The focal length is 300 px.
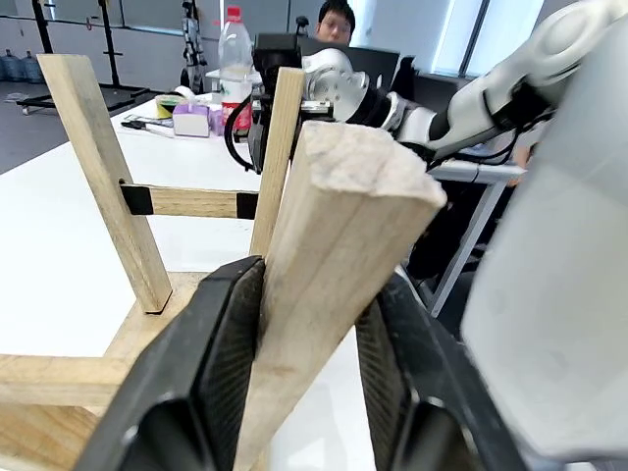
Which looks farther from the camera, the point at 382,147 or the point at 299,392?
the point at 299,392

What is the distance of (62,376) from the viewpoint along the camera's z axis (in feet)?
0.385

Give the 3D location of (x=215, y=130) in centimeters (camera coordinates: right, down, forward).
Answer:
(-29.3, -35.9, 88.5)

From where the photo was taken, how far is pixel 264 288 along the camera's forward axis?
86 millimetres

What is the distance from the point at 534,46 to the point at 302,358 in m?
0.380

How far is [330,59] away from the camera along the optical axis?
380mm

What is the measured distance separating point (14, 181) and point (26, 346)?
0.417 meters

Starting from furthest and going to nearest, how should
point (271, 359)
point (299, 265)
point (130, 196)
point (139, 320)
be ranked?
point (139, 320)
point (130, 196)
point (271, 359)
point (299, 265)

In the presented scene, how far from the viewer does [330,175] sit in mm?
58

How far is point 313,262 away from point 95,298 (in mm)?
357

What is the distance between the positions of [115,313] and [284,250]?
0.325 meters

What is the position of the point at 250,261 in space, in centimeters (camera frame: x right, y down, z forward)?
(-1.9, 0.3, 8.9)

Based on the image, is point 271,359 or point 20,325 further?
point 20,325

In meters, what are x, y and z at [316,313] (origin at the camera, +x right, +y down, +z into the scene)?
(0.001, 0.016, 0.074)

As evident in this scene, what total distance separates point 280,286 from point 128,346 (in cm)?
27.8

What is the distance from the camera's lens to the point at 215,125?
875 mm

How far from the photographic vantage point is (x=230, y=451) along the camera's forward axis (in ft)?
0.220

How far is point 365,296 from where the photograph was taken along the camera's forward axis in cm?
6.9

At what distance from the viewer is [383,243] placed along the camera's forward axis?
0.201ft

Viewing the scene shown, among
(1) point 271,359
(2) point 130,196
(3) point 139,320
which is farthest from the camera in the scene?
(3) point 139,320

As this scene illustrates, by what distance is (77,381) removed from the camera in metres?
0.117

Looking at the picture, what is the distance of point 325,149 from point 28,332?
14.26 inches
